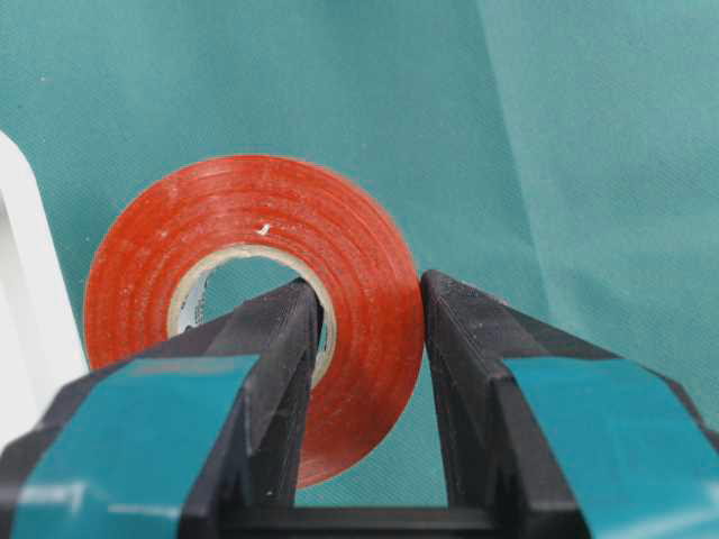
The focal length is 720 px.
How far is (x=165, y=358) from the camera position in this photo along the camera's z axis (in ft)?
0.342

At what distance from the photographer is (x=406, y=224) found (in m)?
0.253

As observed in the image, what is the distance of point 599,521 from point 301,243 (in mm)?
83

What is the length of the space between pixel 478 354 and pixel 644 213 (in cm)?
16.3

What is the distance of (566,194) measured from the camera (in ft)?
0.813

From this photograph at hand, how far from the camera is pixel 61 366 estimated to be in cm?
21.8

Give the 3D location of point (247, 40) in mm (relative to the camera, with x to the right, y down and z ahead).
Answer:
(-37, -81, 260)

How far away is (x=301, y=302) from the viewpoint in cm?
13.8

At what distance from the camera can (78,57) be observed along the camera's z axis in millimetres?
266

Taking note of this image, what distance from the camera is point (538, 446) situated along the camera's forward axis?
81 mm

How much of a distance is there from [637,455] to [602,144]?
0.636 feet

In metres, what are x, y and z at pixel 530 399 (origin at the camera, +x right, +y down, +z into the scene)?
(0.023, 0.017, 0.092)

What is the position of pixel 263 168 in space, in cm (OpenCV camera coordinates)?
(-1.6, -1.8, 13.7)

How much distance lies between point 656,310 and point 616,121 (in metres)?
0.066

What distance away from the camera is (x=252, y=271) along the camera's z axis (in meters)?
0.257

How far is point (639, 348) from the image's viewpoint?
0.244 m

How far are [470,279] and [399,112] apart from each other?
64 mm

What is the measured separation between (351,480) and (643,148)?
154 millimetres
